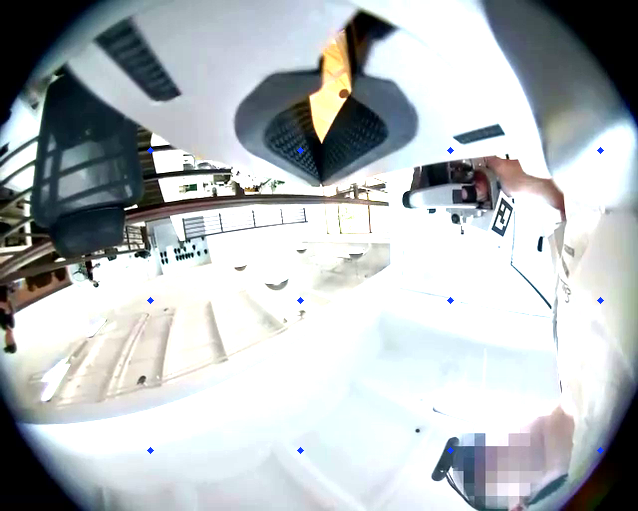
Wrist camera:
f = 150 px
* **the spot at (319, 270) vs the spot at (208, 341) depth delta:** 3.6 m
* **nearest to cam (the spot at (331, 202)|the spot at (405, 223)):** The spot at (331, 202)
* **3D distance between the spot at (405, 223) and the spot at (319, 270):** 5.0 m
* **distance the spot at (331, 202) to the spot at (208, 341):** 4.7 m
